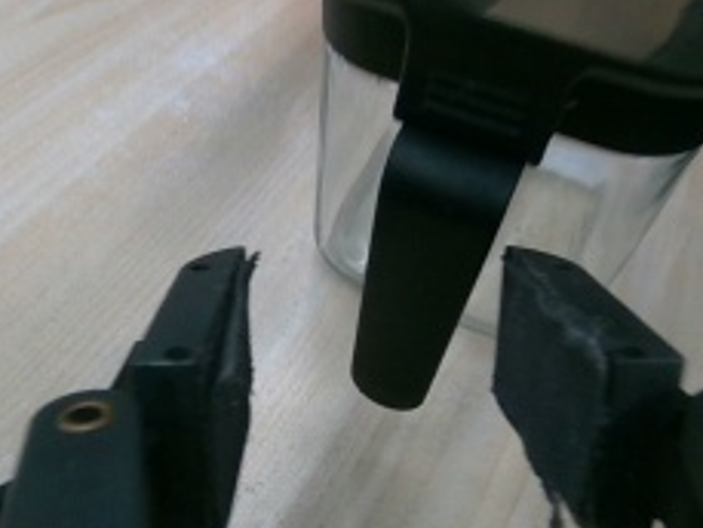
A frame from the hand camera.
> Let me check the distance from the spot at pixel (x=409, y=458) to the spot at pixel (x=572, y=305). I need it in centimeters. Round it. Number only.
8
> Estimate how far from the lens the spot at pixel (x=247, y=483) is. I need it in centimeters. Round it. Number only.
14
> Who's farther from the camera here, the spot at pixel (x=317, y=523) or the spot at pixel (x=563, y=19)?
spot at pixel (x=317, y=523)
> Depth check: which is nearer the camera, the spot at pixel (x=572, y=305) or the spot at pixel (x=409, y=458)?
spot at pixel (x=572, y=305)
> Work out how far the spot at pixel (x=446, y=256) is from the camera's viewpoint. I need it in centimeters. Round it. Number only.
10
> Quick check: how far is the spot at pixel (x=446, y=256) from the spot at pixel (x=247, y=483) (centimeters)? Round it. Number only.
7
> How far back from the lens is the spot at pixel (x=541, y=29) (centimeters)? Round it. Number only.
9
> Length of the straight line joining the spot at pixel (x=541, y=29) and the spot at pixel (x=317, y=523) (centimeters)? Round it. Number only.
10
